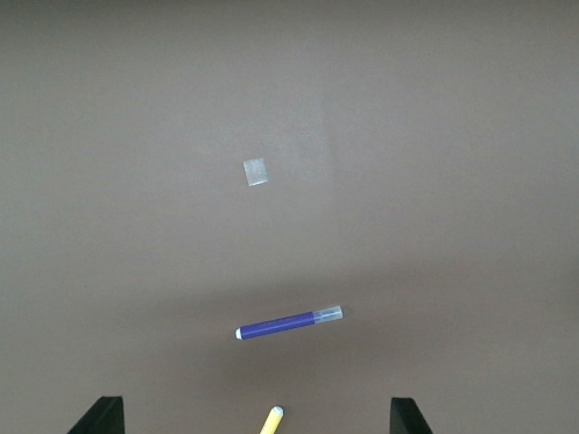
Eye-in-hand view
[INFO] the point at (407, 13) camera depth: 0.55 meters
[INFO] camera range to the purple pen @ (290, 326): 0.55 meters
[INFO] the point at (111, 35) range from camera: 0.54 meters
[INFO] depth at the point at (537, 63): 0.55 meters
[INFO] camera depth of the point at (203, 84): 0.54 meters
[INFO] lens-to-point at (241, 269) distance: 0.55 meters
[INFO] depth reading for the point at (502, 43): 0.55 meters
